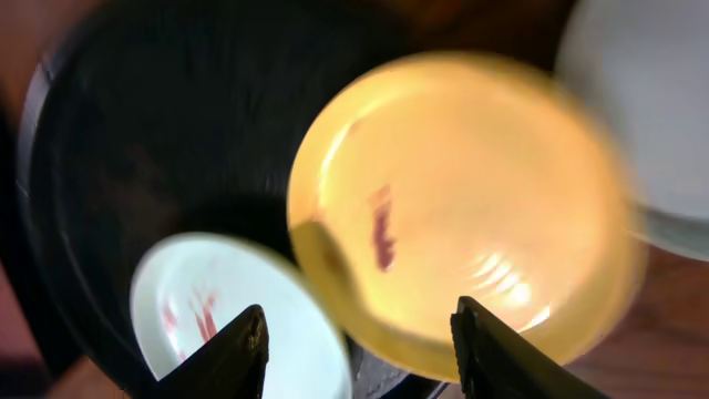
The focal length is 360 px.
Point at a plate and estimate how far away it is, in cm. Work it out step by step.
Location: (456, 187)
Edges: (292, 240), (625, 188)
Size in pixels = sqrt((625 - 292)^2 + (240 - 188)^2) = 337 px
Actual size: about 18.1 cm
Distance = focal length * actual size / size in pixels = 360 * 18.1 / 337 = 19.3 cm
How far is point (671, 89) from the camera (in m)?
0.185
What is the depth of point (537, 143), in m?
0.178
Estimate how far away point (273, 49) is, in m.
0.222
